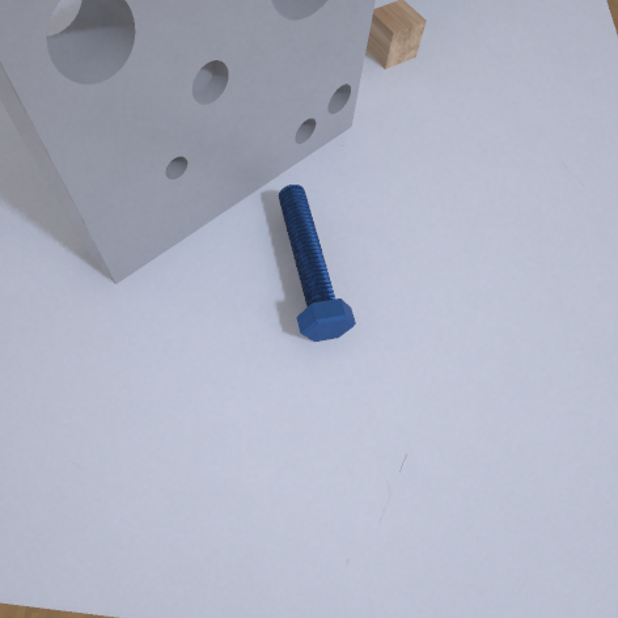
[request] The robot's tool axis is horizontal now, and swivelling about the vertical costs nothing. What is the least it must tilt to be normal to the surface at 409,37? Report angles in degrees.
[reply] approximately 0°
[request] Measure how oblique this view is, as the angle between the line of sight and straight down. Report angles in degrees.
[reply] approximately 28°
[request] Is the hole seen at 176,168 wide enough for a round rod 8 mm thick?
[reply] yep
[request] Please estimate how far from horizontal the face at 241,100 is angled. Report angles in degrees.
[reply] approximately 90°
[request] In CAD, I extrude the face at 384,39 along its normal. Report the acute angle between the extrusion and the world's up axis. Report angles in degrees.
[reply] approximately 89°
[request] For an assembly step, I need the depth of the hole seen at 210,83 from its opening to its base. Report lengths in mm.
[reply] approximately 10 mm
